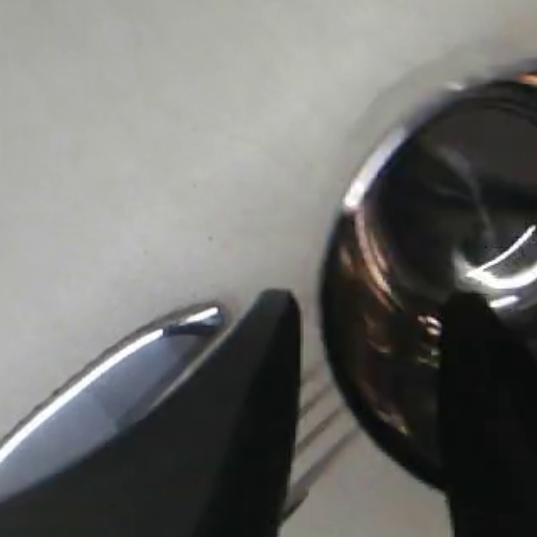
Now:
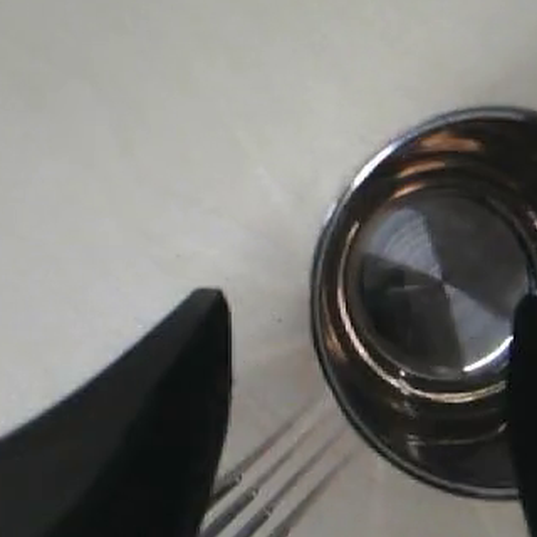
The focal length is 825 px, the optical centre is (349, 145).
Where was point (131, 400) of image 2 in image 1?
on the gripper
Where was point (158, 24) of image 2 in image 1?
out of view
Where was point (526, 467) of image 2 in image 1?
on the gripper
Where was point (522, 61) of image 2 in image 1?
out of view
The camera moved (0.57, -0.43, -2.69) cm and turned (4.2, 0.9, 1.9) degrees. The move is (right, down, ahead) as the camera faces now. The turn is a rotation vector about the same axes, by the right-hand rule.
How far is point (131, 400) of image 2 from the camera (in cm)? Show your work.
Same point in image 1: it moves with the camera, so can't triangulate
Depth by eye ≈ 8.3 cm
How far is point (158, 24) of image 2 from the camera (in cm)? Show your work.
Same point in image 1: out of view, so can't triangulate
Depth by eye ≈ 22.8 cm
